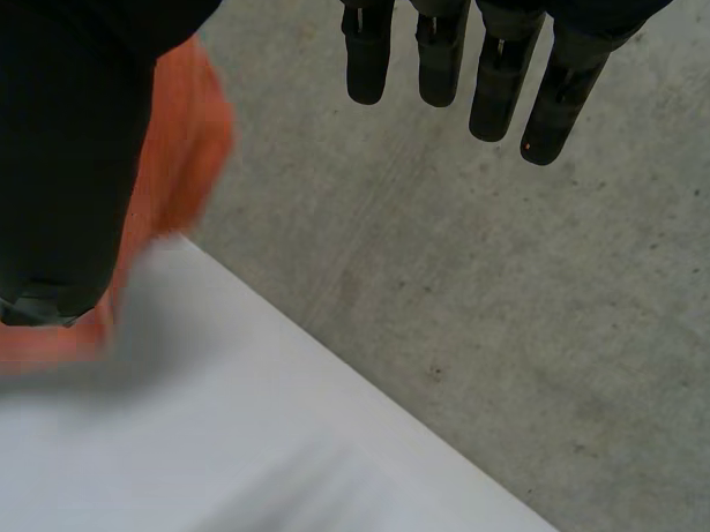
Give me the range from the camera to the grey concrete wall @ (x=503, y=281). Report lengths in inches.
24.4 inches
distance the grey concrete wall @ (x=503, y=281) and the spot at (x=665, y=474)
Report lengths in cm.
29.9 centimetres
